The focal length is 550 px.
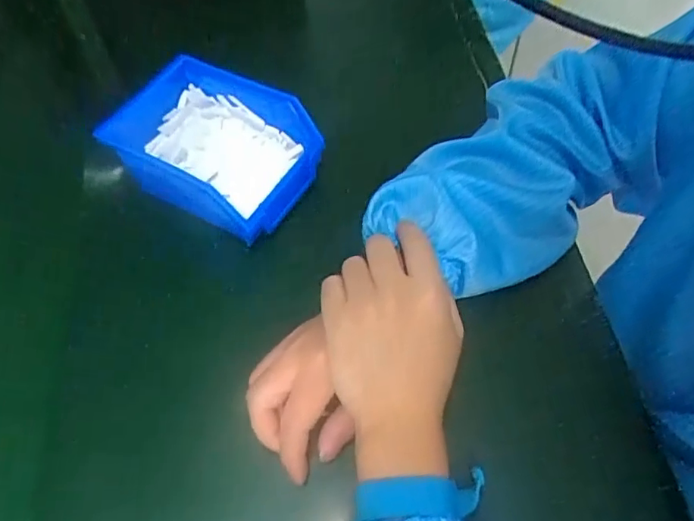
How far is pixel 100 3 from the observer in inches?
14.48

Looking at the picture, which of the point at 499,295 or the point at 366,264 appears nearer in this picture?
the point at 366,264

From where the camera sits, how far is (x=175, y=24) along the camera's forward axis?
0.386m

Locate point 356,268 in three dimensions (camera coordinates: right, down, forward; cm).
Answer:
(0.6, 0.5, 33.8)

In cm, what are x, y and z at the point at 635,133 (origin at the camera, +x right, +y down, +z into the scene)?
(19.5, -8.6, 37.3)

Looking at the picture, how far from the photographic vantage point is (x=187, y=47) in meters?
0.424

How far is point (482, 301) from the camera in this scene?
39.2 cm

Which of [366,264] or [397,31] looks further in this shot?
[397,31]

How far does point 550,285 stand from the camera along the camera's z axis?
39.6cm

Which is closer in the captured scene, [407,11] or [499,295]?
[499,295]

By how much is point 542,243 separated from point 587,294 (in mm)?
51

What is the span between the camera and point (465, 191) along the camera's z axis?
1.216 feet

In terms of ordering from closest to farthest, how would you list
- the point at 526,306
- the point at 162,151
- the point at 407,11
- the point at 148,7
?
the point at 148,7 → the point at 526,306 → the point at 162,151 → the point at 407,11

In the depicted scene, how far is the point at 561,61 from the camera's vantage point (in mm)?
402

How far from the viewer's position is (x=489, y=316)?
0.390 metres

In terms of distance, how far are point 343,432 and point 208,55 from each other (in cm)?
30.5

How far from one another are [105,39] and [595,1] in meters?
1.113

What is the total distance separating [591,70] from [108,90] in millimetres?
389

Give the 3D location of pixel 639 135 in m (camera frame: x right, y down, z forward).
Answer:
(0.197, -0.084, 0.370)

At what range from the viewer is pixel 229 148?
17.32 inches

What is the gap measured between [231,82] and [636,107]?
299 mm

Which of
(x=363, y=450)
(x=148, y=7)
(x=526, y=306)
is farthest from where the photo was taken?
(x=526, y=306)

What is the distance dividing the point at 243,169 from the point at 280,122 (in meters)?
0.050
